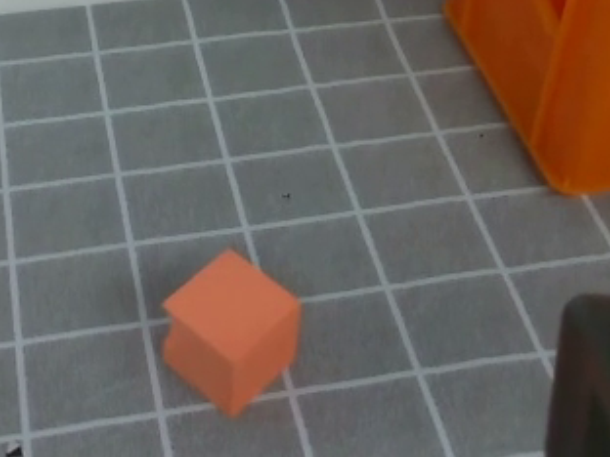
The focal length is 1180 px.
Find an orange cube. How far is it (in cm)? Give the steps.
Location: (231, 338)
Opposite edges: (182, 377), (276, 283)
Apparent span = √((276 - 182)² + (377 - 283)²) = 133 px
Real span ≈ 5.2 cm
Distance = focal length · real span / apparent span = 1180 · 5.2 / 133 = 46.1 cm
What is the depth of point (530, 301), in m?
0.480
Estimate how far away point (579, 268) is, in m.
0.492
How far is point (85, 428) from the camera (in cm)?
43.7
